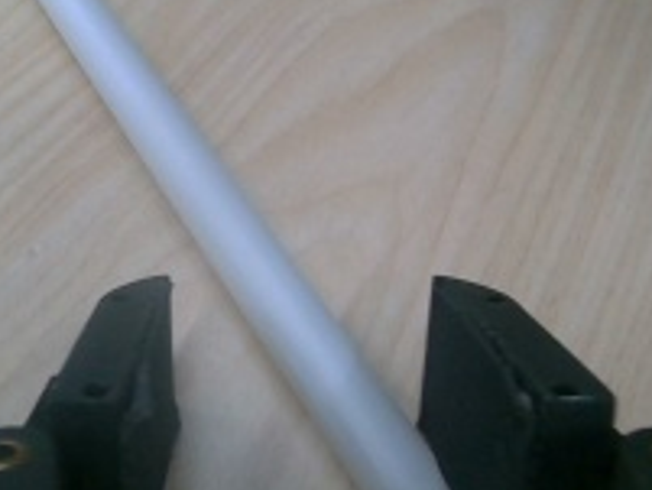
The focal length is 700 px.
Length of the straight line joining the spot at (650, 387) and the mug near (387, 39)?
I don't see a mug.
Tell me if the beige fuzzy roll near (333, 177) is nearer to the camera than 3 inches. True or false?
The camera can't see the beige fuzzy roll from here.
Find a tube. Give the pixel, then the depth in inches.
(228, 228), 4.8 inches
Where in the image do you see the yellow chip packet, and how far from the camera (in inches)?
The camera can't see the yellow chip packet from here.
